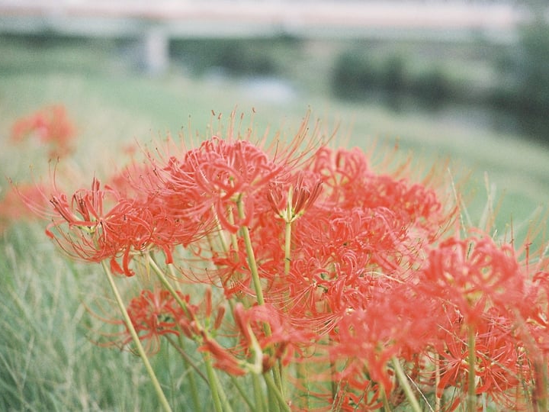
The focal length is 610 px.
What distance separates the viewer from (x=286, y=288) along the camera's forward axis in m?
0.88

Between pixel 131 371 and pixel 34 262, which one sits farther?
pixel 34 262

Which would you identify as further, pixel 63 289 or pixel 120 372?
pixel 63 289

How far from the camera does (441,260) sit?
0.67 m

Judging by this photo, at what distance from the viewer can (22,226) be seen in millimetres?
2656

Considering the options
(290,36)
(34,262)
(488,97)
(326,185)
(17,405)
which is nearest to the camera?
(326,185)

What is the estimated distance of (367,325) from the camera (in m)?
0.69

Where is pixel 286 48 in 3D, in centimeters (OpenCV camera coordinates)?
(29, -386, 1495)

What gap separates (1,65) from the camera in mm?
10064

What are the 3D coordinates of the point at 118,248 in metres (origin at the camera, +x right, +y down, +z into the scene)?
(-0.22, 0.06, 0.88)

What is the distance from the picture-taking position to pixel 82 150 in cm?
366

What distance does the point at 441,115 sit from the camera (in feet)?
37.6

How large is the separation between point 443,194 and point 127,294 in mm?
825

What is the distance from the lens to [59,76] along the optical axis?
325 inches

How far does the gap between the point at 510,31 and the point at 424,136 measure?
6.48m

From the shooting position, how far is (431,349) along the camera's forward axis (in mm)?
895

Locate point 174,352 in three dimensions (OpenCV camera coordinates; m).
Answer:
(-0.25, 0.36, 1.53)

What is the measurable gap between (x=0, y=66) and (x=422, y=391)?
34.0ft

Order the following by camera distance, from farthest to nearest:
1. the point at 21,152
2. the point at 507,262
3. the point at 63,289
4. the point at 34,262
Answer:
the point at 21,152
the point at 34,262
the point at 63,289
the point at 507,262

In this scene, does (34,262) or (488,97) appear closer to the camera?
(34,262)

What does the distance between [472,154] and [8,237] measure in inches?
192

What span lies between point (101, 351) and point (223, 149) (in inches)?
37.3

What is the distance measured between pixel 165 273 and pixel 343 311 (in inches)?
13.2
